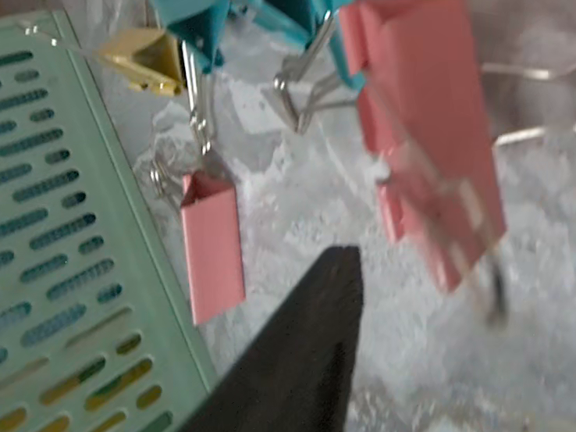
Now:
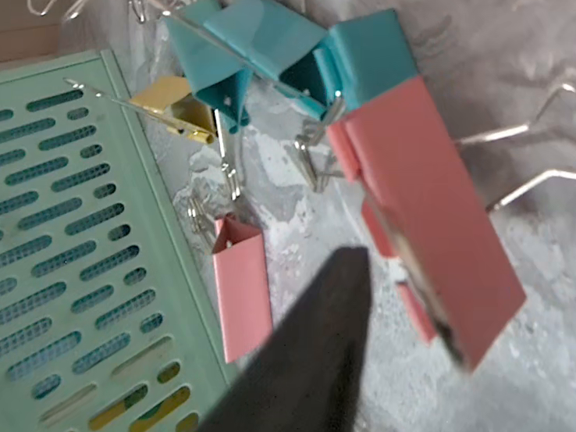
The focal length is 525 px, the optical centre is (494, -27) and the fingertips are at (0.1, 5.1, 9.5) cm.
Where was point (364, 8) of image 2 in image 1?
out of view
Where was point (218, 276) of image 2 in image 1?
[186, 233]
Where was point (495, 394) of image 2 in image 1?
[491, 323]
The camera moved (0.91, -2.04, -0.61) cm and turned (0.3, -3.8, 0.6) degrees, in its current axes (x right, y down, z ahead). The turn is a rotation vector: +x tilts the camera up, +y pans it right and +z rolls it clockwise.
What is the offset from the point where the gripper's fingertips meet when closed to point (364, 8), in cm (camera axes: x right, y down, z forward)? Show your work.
Same point in image 1: out of view, so can't triangulate
Estimated depth ~ 15.4 cm
Right of the camera = (x - centre x) * depth / focal length = (364 - 494) * 15.4 / 525 = -3.8 cm
Down from the camera = (y - centre y) * depth / focal length = (8 - (-27)) * 15.4 / 525 = 1.0 cm
Offset = (right, down, depth) - fingertips = (-3.8, 1.0, 15.4) - (0.1, 5.1, 9.5) = (-3.9, -4.1, 5.9) cm
Would the fingertips close on that exact spot? no
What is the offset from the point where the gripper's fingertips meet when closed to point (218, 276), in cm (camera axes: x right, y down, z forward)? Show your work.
Same point in image 1: (186, 233)
Lens distortion: small, but non-square pixels can throw off triangulation
Estimated depth ~ 21.7 cm
Right of the camera ~ -11.3 cm
Down from the camera ~ 11.7 cm
Offset = (right, down, depth) - fingertips = (-11.3, 11.7, 21.7) - (0.1, 5.1, 9.5) = (-11.4, 6.6, 12.2) cm
Would the fingertips close on that exact spot? no
